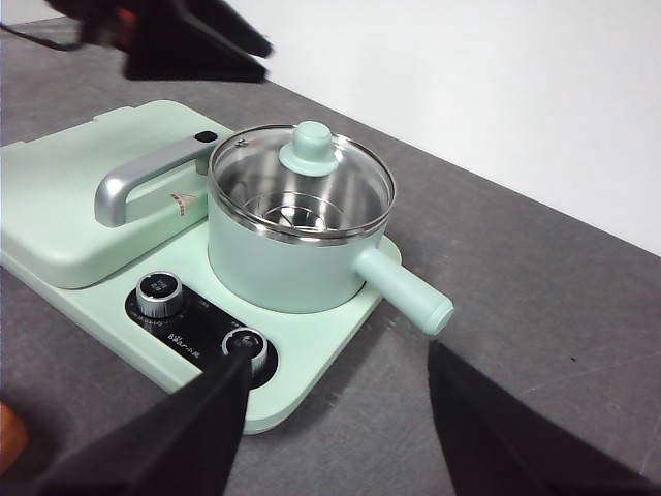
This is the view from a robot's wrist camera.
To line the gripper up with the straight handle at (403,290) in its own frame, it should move 4.9 centimeters right and 8.8 centimeters down.
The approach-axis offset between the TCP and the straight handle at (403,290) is 21.4 centimeters.
